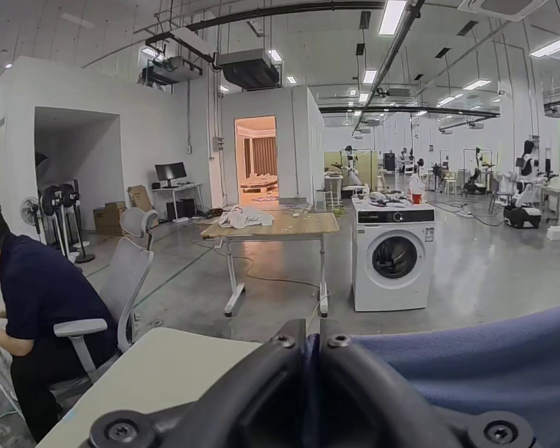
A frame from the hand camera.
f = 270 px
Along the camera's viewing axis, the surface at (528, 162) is 3.08 metres out.
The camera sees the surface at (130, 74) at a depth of 5.27 metres.
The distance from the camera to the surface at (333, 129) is 7.51 metres.
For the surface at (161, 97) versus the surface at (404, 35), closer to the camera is the surface at (404, 35).
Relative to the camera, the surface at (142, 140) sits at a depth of 5.06 metres.
